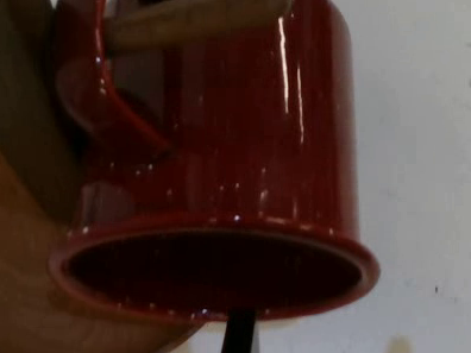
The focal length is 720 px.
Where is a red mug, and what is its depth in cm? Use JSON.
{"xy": [218, 207], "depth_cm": 18.4}
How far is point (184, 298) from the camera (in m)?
0.27
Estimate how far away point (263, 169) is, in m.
0.19
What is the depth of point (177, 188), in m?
0.19
